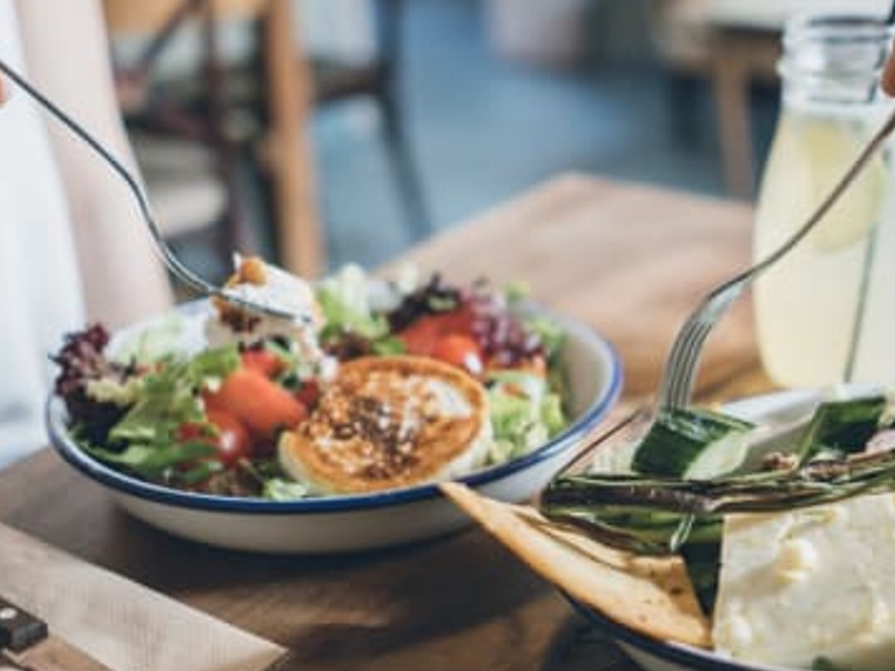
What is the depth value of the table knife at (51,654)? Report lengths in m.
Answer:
Approximately 0.621 meters.
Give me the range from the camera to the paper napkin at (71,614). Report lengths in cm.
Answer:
Approximately 64.6 centimeters.
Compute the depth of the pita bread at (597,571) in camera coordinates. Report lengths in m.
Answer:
Approximately 0.598 meters.
